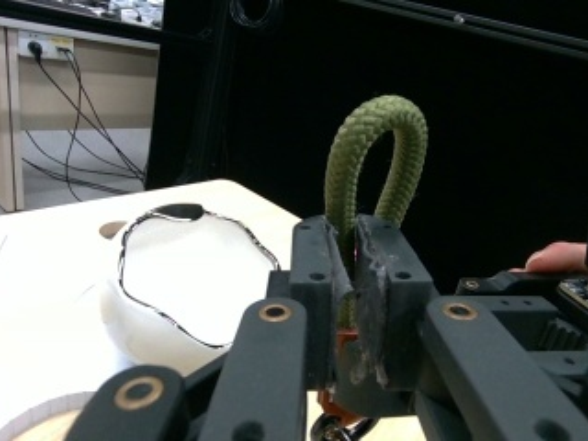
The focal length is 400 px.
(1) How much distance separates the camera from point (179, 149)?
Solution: Point (179, 149) is at a depth of 144.4 cm.
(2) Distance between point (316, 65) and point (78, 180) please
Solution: The Euclidean distance from point (316, 65) to point (78, 180) measures 123.9 cm.
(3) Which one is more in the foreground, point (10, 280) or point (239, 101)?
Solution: Of point (10, 280) and point (239, 101), the one in front from the camera's view is point (10, 280).
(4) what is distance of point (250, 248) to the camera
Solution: Seen from the camera, point (250, 248) lies at a depth of 34.6 cm.
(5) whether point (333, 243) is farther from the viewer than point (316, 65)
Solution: nope
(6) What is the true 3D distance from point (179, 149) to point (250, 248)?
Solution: A straight line from point (179, 149) to point (250, 248) would be 119.2 cm long.
